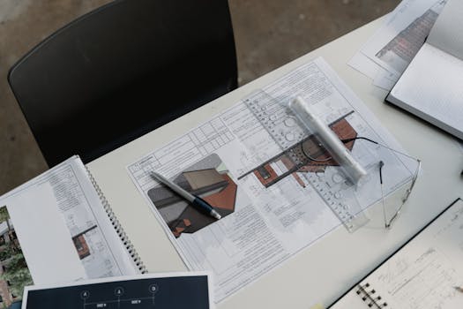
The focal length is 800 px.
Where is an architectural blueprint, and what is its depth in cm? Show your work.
Pixel: (267, 175)
Edges: (167, 233), (373, 116)
Apparent size = √((373 - 167)² + (233 - 116)²) = 237 px
Real size ≈ 41.1 cm
Distance = focal length · real size / apparent size = 800 · 41.1 / 237 = 138.7 cm
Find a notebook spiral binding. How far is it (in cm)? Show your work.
Pixel: (118, 226)
Edges: (85, 166), (144, 273)
Apparent size = √((144 - 85)² + (273 - 166)²) = 122 px
Real size ≈ 20.2 cm
Distance = focal length · real size / apparent size = 800 · 20.2 / 122 = 132.5 cm
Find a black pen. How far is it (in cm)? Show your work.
Pixel: (188, 196)
Edges: (152, 172), (220, 217)
Apparent size = √((220 - 152)² + (217 - 172)²) = 82 px
Real size ≈ 13.9 cm
Distance = focal length · real size / apparent size = 800 · 13.9 / 82 = 135.6 cm
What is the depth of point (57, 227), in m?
1.349
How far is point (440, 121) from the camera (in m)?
1.409
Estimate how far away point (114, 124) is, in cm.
162.4
